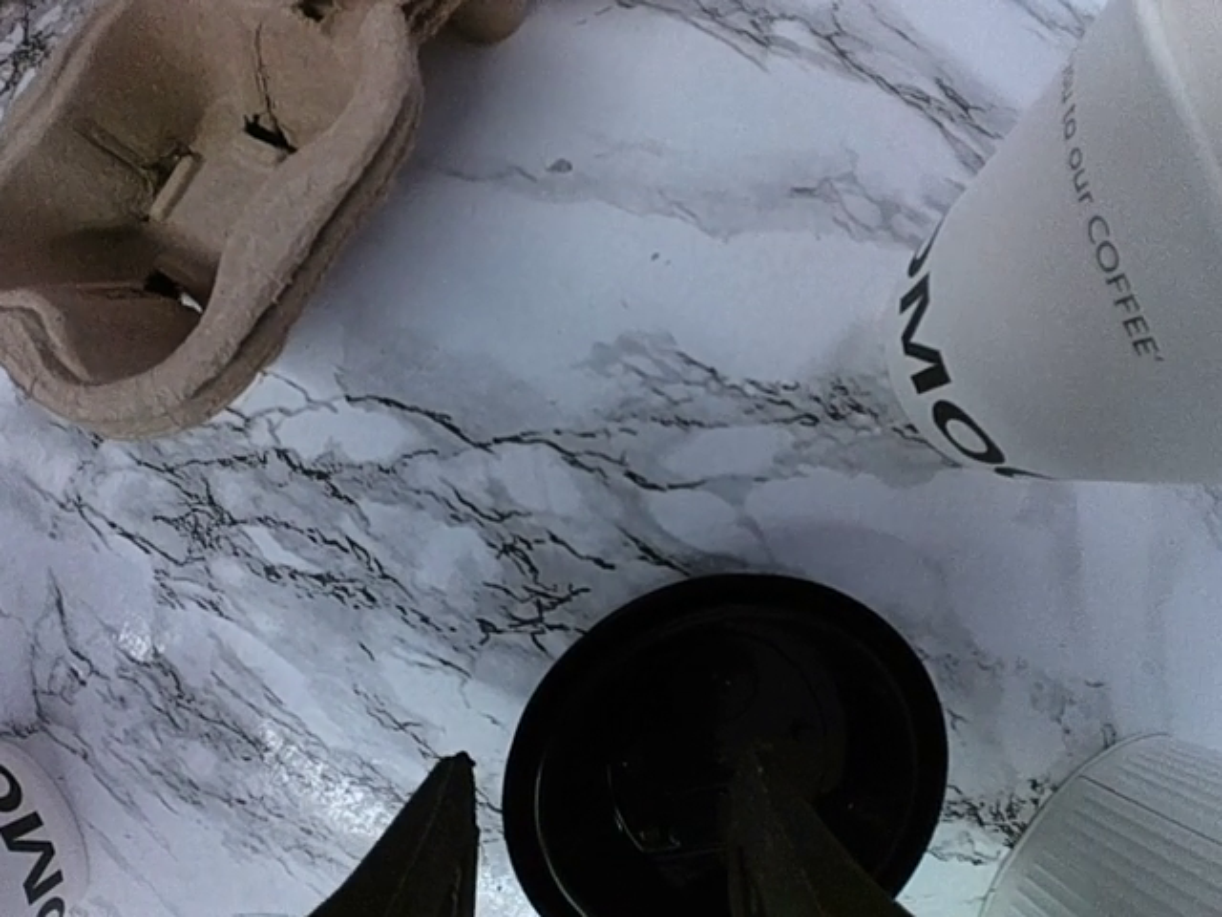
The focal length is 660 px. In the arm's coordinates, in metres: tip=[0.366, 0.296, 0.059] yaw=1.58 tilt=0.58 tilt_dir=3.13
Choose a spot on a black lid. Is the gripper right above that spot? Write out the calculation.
Black lid: pixel (715, 667)
Spot straight below the gripper: (598, 728)
Gap right in the image ≈ 0.025 m
Gap up in the image ≈ 0.011 m
Image right, in the arm's axes = (cos(yaw), sin(yaw)) = (cos(1.58), sin(1.58)) = (-0.009, 1.000)
Image up, in the arm's axes = (-sin(yaw), cos(yaw)) = (-1.000, -0.009)
Move = gap right · image right + gap up · image up = 0.025 · (-0.009, 1.000) + 0.011 · (-1.000, -0.009) = (-0.011, 0.025) m
Goal = tip + move = (0.366, 0.296) + (-0.011, 0.025) = (0.355, 0.321) m
Distance to move = √((-0.011)² + 0.025²) = 0.027 m
Lined up (within 0.02 m)? 0.027 ≥ 0.02, so no
